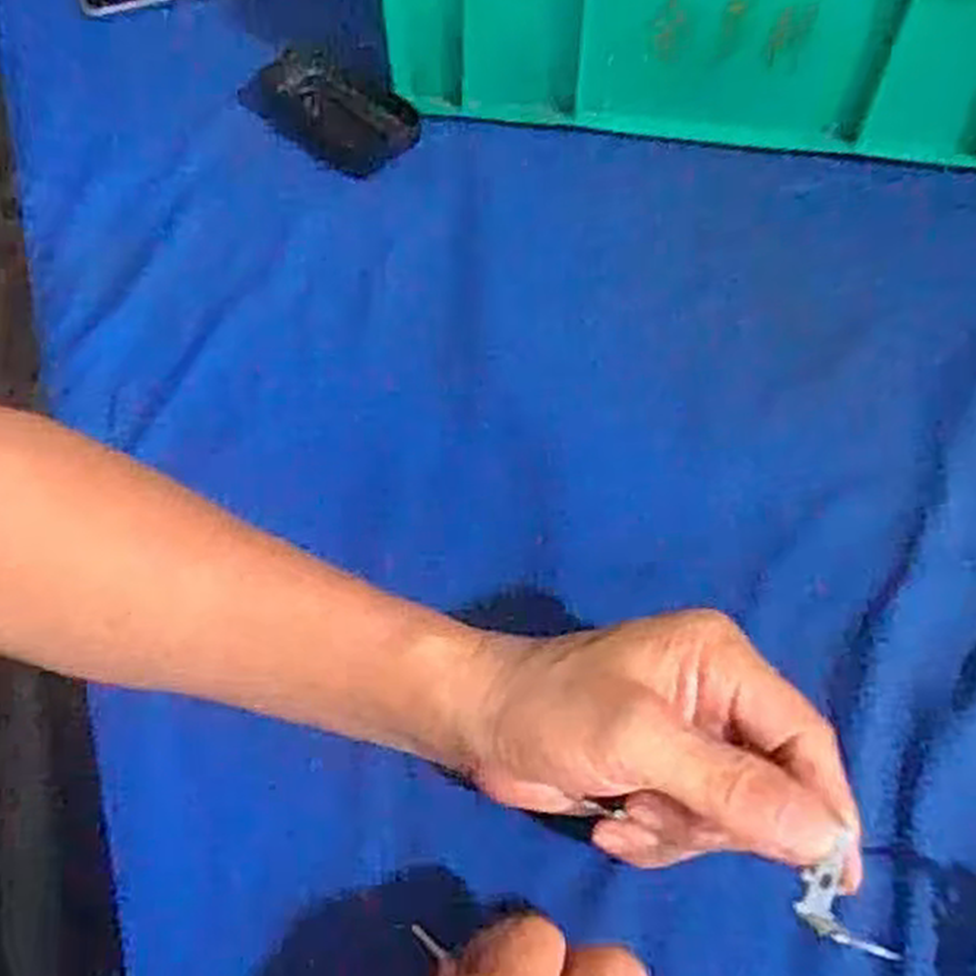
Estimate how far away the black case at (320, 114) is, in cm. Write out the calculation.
Edge pixels: (263, 65), (397, 159)
Real size ≈ 10.2 cm
Size in pixels = √((397 - 263)² + (159 - 65)²) = 164 px
Focal length ≈ 980 px
Depth = focal length × real size / size in pixels = 980 × 10.2 / 164 = 61.0 cm
